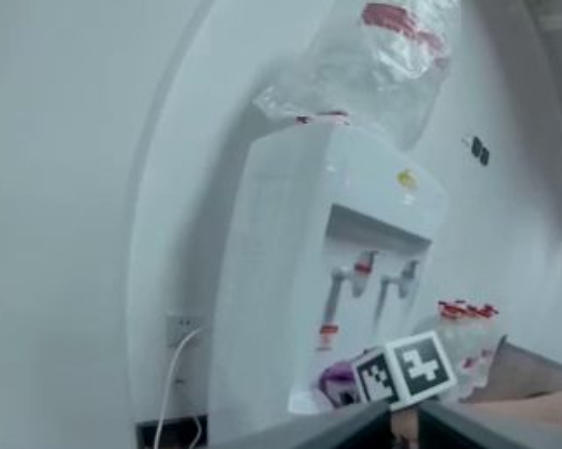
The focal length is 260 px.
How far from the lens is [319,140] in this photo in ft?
1.046

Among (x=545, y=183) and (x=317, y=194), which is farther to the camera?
(x=545, y=183)

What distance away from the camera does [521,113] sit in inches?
54.65

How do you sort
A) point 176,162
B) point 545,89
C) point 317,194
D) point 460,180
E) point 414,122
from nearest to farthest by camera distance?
point 317,194 < point 414,122 < point 176,162 < point 460,180 < point 545,89

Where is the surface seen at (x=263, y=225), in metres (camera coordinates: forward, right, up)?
(0.402, -0.025, -0.001)

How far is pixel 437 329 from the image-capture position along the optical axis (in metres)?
0.927

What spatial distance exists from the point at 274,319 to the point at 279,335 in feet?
0.075

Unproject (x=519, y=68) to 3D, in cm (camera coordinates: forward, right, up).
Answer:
(132.8, 159.6, 130.2)

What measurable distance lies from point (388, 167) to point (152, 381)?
2.472ft

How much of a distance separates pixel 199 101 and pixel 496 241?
181.9 cm

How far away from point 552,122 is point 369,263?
10.398ft

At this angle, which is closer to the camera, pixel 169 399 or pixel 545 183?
pixel 169 399

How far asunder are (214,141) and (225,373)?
0.509m

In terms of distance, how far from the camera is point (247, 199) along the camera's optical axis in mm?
479

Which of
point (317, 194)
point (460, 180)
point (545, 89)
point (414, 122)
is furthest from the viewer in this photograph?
point (545, 89)

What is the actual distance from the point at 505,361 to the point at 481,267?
1.034 m

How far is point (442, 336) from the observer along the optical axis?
2.939ft

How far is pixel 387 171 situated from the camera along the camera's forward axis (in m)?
0.335

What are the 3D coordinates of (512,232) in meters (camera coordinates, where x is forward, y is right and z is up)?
(1.491, 1.726, 0.013)

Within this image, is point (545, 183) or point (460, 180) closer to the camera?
point (460, 180)

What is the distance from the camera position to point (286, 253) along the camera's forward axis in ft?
1.087

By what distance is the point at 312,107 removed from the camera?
0.397m

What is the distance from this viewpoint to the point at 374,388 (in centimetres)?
21.2
